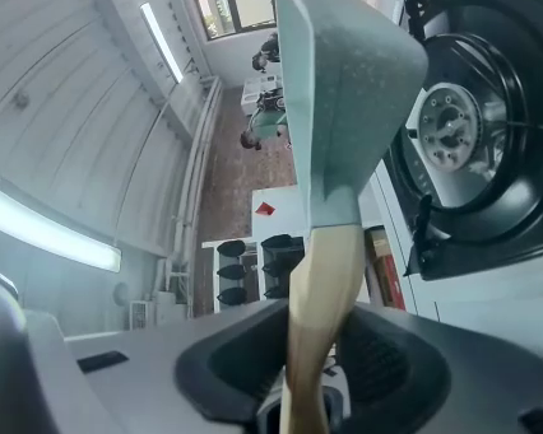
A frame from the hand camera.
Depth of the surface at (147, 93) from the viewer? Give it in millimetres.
2247 mm
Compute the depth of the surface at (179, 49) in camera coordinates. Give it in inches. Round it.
110 in
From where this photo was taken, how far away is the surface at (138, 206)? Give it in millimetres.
2167 mm
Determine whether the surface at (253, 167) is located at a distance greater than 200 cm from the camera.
yes
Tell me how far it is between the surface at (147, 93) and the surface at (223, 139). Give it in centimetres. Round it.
147 cm
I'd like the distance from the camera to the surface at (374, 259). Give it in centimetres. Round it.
171 cm
